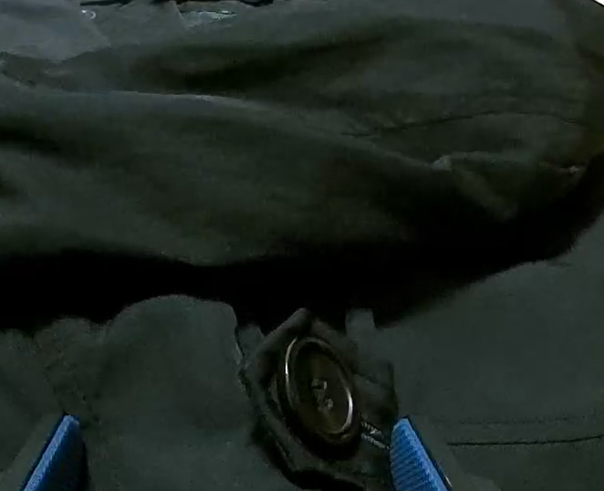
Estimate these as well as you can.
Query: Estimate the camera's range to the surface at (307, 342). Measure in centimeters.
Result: 13.1 cm.
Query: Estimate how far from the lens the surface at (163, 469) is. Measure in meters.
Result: 0.112 m.
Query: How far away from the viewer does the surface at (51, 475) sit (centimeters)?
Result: 9.2 cm.
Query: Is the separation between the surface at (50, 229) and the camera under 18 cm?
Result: Yes.
